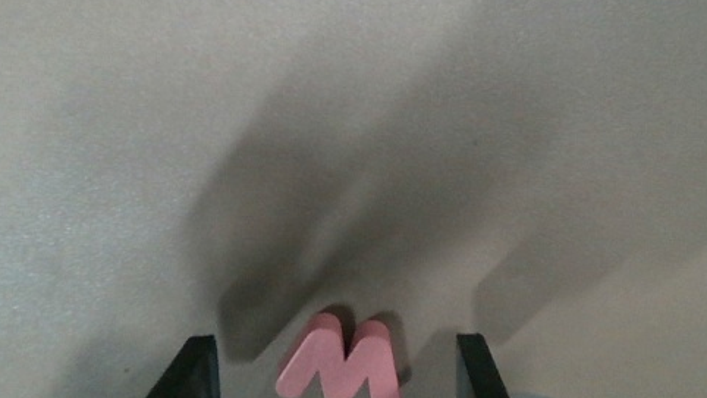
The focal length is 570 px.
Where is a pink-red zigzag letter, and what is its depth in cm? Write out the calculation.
Pixel: (317, 351)
Edges: (287, 353), (395, 368)
Size in pixels = √((395 - 287)² + (368 - 353)²) = 109 px
Actual size ≈ 3.0 cm
Distance from the camera = focal length · actual size / size in pixels = 570 · 3.0 / 109 = 15.7 cm
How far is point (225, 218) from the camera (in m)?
0.152
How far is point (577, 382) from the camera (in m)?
0.172
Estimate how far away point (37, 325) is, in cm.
15.8
